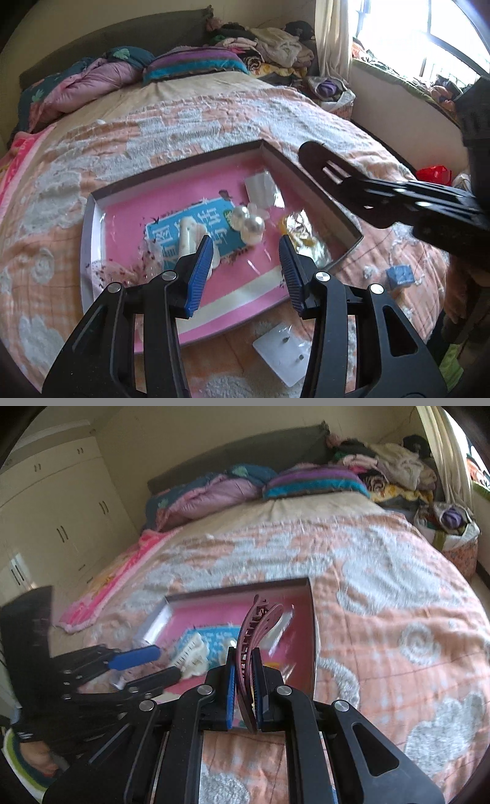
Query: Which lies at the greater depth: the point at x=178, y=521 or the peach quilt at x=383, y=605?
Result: The point at x=178, y=521.
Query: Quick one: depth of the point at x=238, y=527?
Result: 72.7 cm.
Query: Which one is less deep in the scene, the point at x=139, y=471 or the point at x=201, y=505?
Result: The point at x=201, y=505.
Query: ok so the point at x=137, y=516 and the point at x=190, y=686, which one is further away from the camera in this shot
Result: The point at x=137, y=516.
